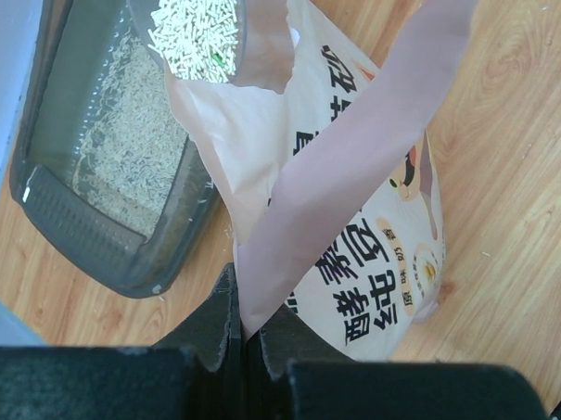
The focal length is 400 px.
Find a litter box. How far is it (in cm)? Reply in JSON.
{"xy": [115, 194], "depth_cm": 50.2}
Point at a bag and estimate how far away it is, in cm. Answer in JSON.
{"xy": [319, 161], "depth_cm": 9.5}
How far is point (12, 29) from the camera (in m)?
0.55
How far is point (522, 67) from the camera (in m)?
0.32
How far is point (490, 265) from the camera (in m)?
0.34
